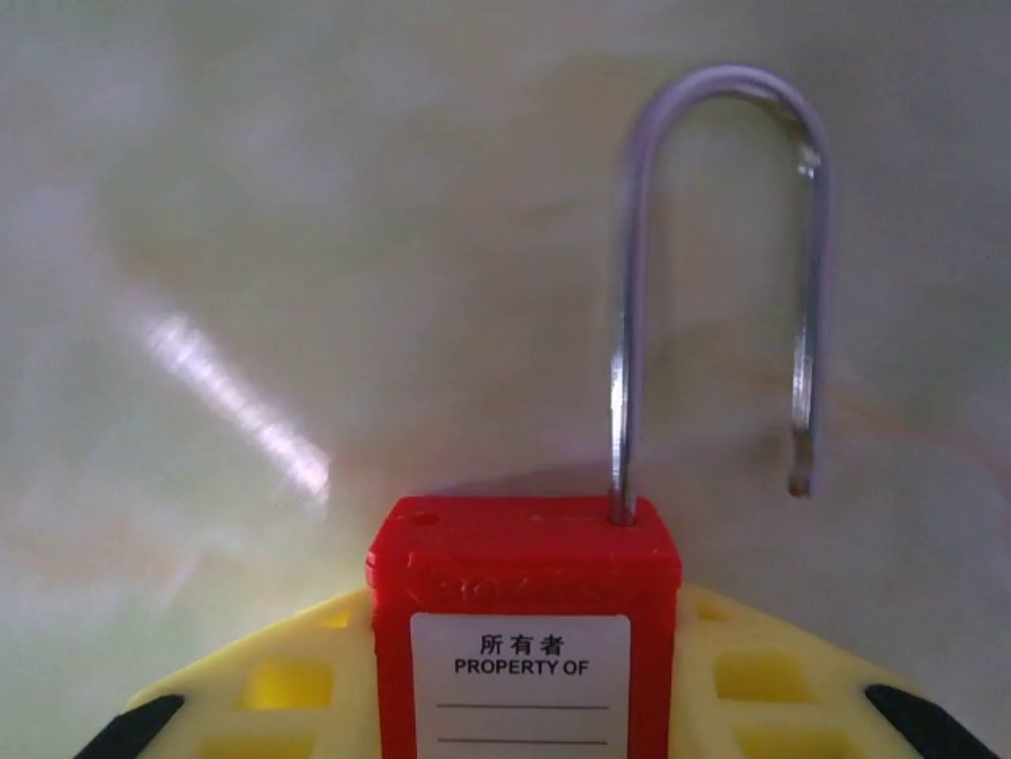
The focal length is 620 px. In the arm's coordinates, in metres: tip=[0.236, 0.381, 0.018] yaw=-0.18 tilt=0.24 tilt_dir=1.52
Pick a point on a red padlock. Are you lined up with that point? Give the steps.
Red padlock: at (522, 587)
Spot straight below the gripper: (522, 605)
Offset right in the picture ≈ 0.000 m
Offset up in the picture ≈ 0.015 m
Picture right, in the arm's axes = (cos(yaw), sin(yaw)) = (cos(-0.18), sin(-0.18)) = (0.984, -0.179)
Picture up, in the arm's axes = (-sin(yaw), cos(yaw)) = (0.179, 0.984)
Move = offset right · picture right + offset up · picture up = 0.000 · (0.984, -0.179) + 0.015 · (0.179, 0.984) = (0.003, 0.015) m
Goal = tip + move = (0.236, 0.381) + (0.003, 0.015) = (0.239, 0.396) m
Length of the move = √(0.003² + 0.015²) = 0.015 m
Lined up (within 0.02 m)? 0.015 < 0.02, so yes
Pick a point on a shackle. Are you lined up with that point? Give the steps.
Shackle: at (727, 87)
Spot straight below the gripper: (522, 605)
Offset right in the picture ≈ 0.028 m
Offset up in the picture ≈ 0.074 m
Picture right, in the arm's axes = (cos(yaw), sin(yaw)) = (cos(-0.18), sin(-0.18)) = (0.984, -0.179)
Picture up, in the arm's axes = (-sin(yaw), cos(yaw)) = (0.179, 0.984)
Move = offset right · picture right + offset up · picture up = 0.028 · (0.984, -0.179) + 0.074 · (0.179, 0.984) = (0.041, 0.068) m
Goal = tip + move = (0.236, 0.381) + (0.041, 0.068) = (0.277, 0.449) m
Length of the move = √(0.041² + 0.068²) = 0.079 m
Lined up (within 0.02 m)? 0.079 ≥ 0.02, so no
